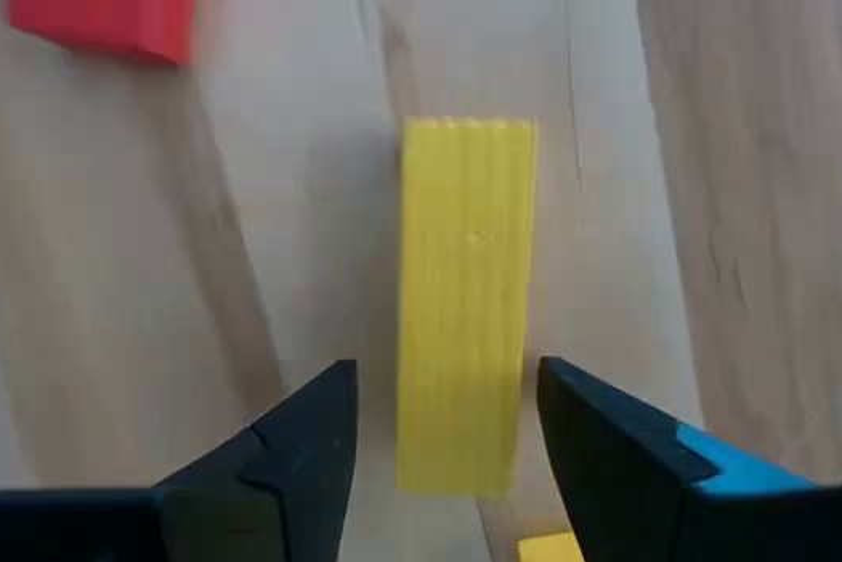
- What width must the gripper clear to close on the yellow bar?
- 23 mm
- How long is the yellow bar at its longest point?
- 70 mm
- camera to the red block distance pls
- 94 mm
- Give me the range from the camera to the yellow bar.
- 94 mm
